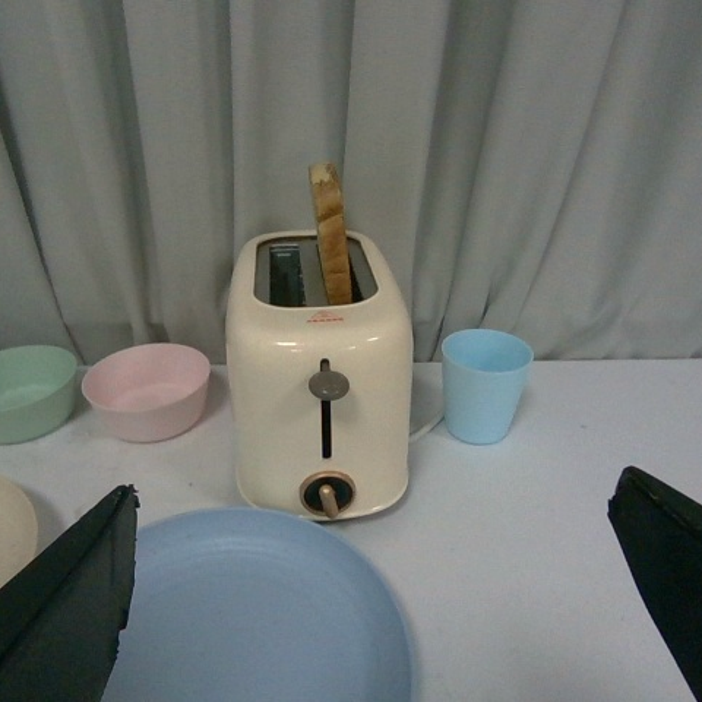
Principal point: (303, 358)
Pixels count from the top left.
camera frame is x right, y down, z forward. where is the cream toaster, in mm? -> 10, 8, 352
